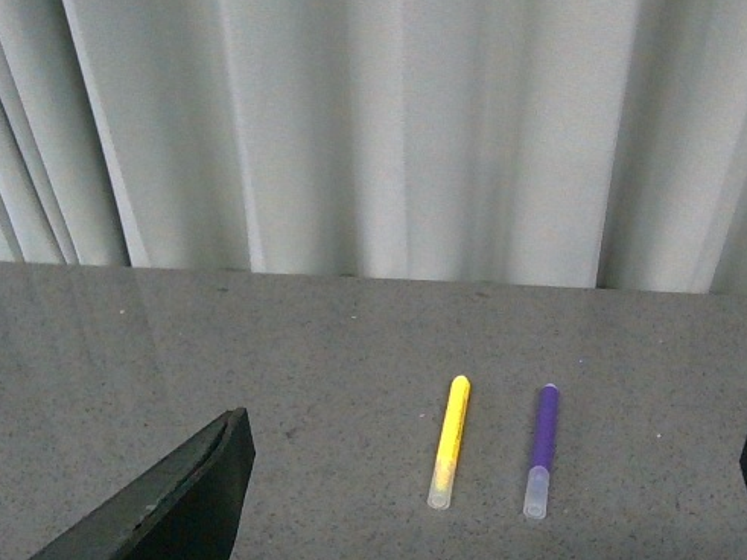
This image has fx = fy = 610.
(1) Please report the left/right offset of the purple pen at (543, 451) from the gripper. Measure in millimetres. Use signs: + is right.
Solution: 71
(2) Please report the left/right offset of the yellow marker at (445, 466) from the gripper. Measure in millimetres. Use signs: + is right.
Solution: -2
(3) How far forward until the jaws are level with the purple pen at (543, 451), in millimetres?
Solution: 258
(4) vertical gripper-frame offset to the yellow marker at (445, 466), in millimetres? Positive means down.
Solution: 248
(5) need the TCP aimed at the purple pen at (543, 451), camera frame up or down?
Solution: down
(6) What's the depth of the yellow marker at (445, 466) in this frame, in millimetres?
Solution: 436
